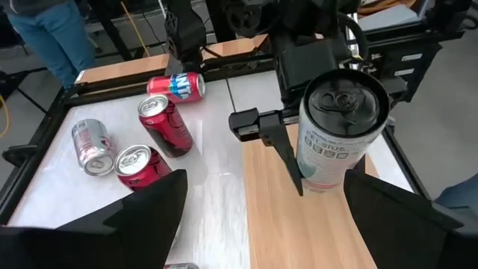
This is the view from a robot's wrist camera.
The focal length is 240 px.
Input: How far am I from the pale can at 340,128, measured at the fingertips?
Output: Around 7.5cm
